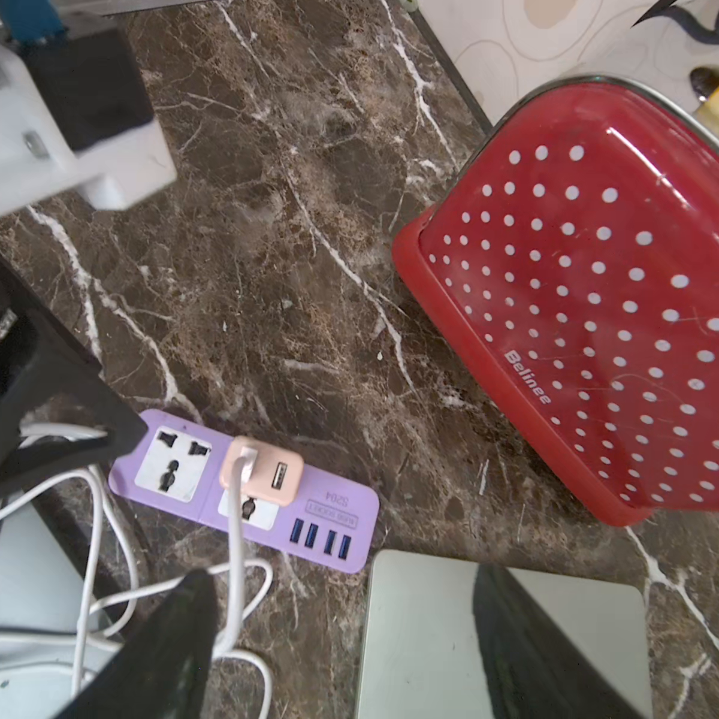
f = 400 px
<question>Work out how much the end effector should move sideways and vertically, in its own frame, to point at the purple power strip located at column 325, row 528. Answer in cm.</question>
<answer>1.4 left, 11.1 down</answer>
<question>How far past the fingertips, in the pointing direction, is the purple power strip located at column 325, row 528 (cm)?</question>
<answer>11.5</answer>
